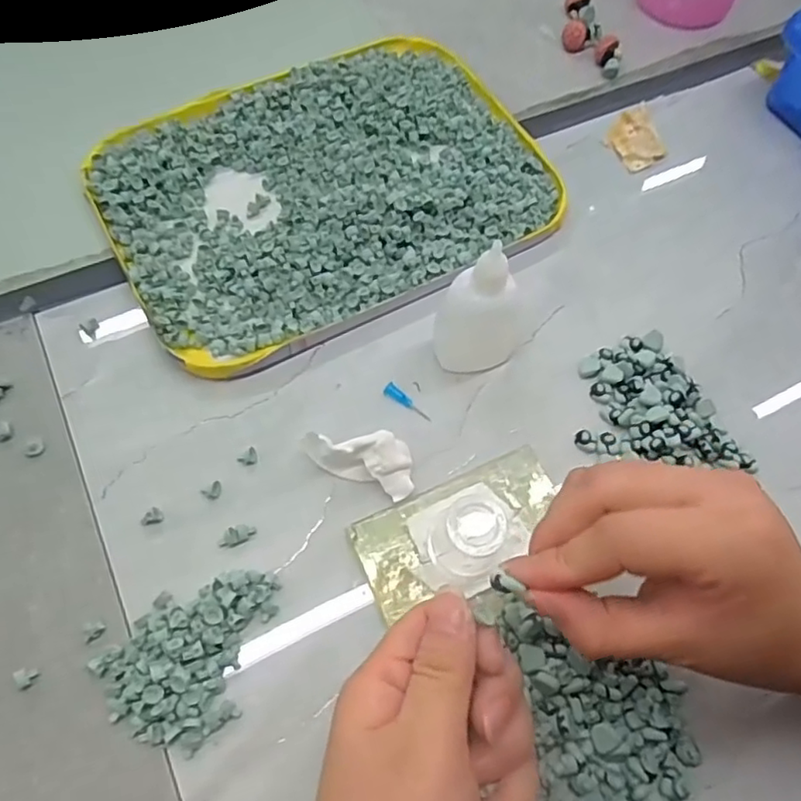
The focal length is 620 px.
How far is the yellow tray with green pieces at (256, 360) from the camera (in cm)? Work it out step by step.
Opposite edges: (126, 280), (507, 107)
True span ≈ 26.8 cm
Span in pixels = √((507 − 126)² + (280 − 107)²) = 418 px
Depth = focal length × true span / span in pixels = 620 × 26.8 / 418 = 39.8 cm
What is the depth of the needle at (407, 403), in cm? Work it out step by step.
Opposite edges: (385, 385), (430, 421)
True span ≈ 3.1 cm
Span in pixels = √((430 − 385)² + (421 − 385)²) = 58 px
Depth = focal length × true span / span in pixels = 620 × 3.1 / 58 = 33.1 cm
